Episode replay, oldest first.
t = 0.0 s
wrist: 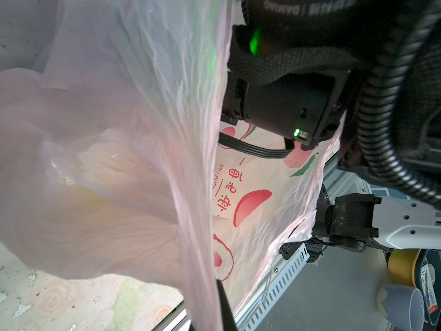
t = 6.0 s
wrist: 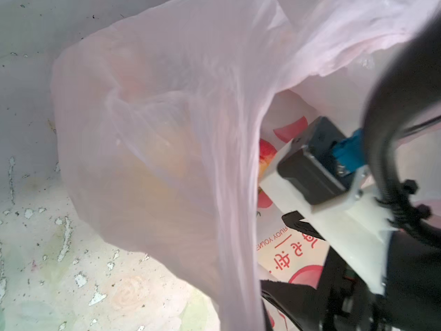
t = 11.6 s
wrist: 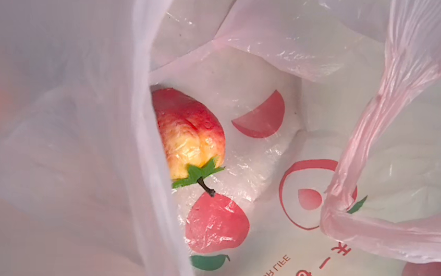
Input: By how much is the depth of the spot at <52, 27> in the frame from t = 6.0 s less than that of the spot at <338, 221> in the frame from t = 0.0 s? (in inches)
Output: 2.5 in
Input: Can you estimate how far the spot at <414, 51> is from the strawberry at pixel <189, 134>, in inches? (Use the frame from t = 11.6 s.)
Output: 5.6 in
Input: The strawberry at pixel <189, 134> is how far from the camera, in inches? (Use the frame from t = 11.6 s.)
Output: 9.8 in
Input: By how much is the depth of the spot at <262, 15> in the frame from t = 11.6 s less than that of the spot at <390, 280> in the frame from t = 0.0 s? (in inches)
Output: 13.7 in
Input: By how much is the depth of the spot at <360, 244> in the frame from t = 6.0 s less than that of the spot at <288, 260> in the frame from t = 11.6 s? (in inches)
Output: 5.6 in
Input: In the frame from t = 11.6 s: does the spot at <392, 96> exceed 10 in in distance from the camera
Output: no
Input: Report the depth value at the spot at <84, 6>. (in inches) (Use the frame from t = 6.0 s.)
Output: 11.1 in
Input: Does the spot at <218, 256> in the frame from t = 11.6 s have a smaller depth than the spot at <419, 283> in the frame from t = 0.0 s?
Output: yes
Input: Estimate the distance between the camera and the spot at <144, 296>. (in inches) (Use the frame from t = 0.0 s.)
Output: 9.7 in
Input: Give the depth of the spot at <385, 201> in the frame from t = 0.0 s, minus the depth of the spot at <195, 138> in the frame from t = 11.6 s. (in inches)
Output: 1.6 in
